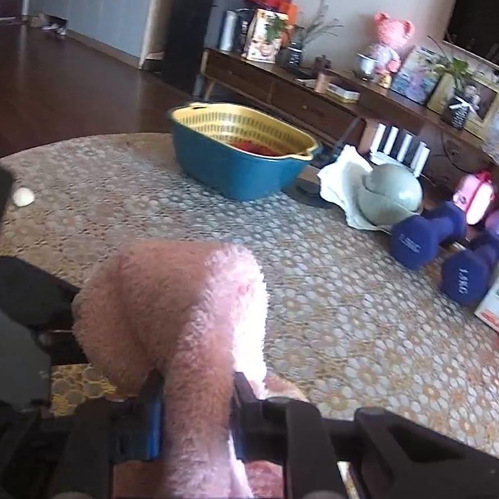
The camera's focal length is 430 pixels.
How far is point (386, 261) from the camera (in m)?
0.481
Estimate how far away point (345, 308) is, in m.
0.397
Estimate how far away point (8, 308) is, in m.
0.174
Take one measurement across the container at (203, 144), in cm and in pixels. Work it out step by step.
Physical size ≈ 17.5 cm
Edge pixels: (168, 115), (294, 179)
Size in pixels = √((294 − 168)² + (179 − 115)²) = 141 px
